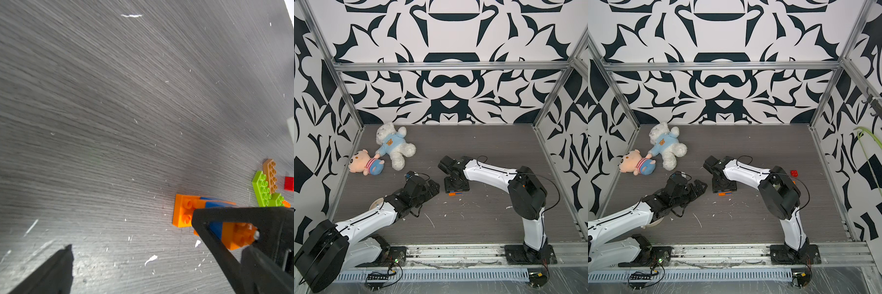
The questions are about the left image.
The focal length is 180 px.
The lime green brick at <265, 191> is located 336 millimeters from the end effector's fingertips.
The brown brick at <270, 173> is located 365 millimeters from the end effector's fingertips.
